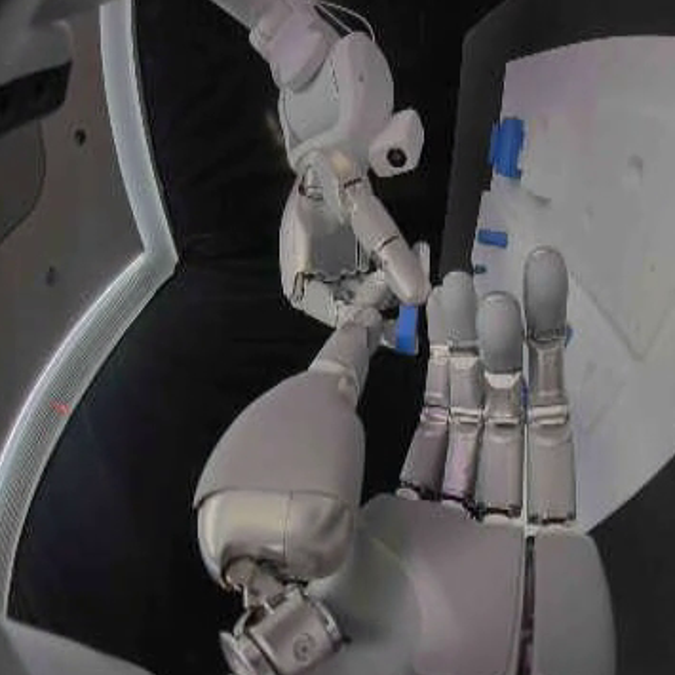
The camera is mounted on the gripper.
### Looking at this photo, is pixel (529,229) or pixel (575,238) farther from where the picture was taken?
Pixel (529,229)

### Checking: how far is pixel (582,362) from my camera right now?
13.6 centimetres

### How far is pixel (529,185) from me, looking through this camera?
19.6 centimetres

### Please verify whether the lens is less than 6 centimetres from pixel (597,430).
No

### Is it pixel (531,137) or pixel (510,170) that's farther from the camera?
Pixel (510,170)

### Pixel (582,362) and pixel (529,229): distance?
14.1 centimetres

